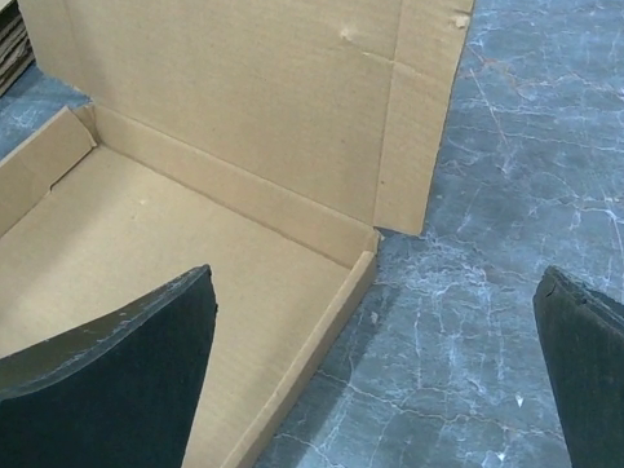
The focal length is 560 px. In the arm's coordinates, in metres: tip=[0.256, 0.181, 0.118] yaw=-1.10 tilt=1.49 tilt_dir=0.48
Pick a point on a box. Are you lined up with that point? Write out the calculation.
Box: pixel (251, 25)
Where the gripper would land if lowered straight down: (399, 399)
Error right in the picture ≈ -0.051 m
Error up in the picture ≈ 0.122 m
Picture right, in the arm's axes = (cos(yaw), sin(yaw)) = (cos(-1.10), sin(-1.10)) = (0.454, -0.891)
Picture up, in the arm's axes = (-sin(yaw), cos(yaw)) = (0.891, 0.454)
Move = error right × picture right + error up × picture up = -0.051 × (0.454, -0.891) + 0.122 × (0.891, 0.454) = (0.086, 0.101) m
Goal = tip + move = (0.256, 0.181) + (0.086, 0.101) = (0.342, 0.282) m
Length of the move = √(0.086² + 0.101²) = 0.133 m
Lined up (within 0.02 m)? 0.133 ≥ 0.02, so no
